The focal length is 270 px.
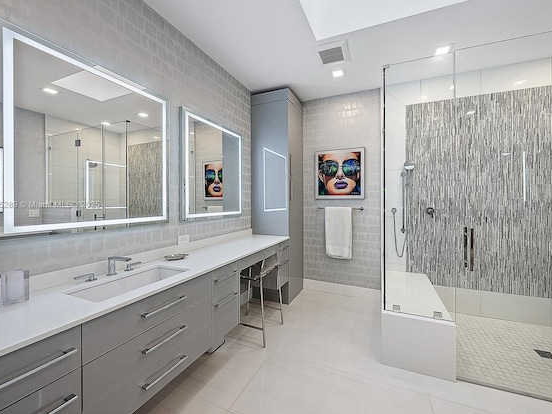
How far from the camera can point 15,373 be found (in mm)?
977

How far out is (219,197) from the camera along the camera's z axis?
9.16 feet

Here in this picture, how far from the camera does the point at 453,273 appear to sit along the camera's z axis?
2.29m

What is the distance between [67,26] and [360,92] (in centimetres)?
296

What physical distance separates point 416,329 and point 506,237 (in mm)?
1093

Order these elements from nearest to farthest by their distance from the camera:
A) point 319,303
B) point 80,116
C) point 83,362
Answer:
point 83,362
point 80,116
point 319,303

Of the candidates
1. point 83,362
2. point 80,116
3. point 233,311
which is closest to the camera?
point 83,362

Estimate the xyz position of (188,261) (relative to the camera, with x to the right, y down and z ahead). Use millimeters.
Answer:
(-637, 401, 2012)

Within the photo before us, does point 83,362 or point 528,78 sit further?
point 528,78

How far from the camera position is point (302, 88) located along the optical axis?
332cm

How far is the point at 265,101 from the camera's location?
333 cm

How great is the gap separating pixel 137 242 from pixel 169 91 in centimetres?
122

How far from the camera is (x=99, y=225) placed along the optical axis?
1725mm

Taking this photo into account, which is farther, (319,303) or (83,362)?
(319,303)

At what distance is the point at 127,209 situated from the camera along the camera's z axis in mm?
1914

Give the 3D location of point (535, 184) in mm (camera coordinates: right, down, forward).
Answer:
(2001, -173, 1934)

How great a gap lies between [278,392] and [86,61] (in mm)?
2388

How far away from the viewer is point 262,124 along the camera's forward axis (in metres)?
3.35

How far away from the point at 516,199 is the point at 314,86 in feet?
7.81

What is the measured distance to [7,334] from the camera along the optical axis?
1018mm

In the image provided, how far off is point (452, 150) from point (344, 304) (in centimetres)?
206

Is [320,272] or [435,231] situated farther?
[320,272]

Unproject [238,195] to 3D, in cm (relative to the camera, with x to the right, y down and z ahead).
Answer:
(-43, -13, 315)
